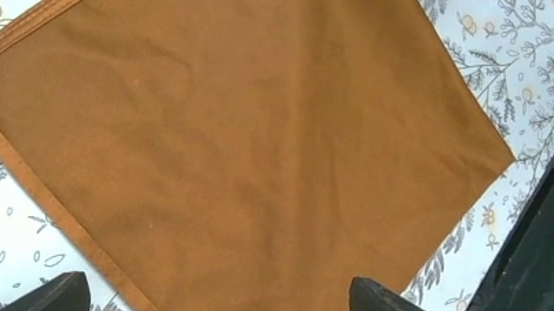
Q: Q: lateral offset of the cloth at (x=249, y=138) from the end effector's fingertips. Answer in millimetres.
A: right by 16 mm
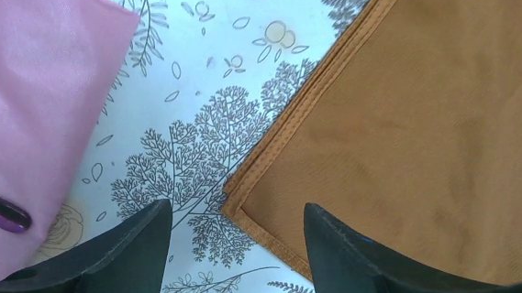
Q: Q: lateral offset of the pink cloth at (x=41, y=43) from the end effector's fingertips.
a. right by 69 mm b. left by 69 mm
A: b
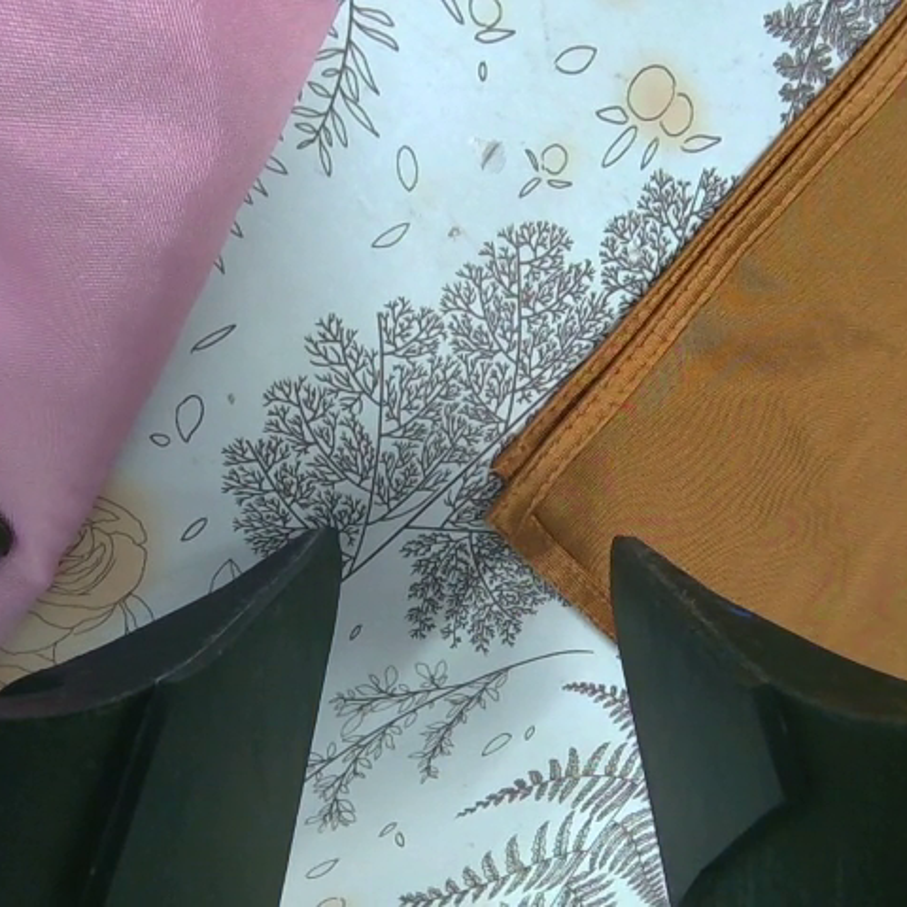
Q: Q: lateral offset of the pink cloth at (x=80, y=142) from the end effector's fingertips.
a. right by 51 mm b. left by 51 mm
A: b
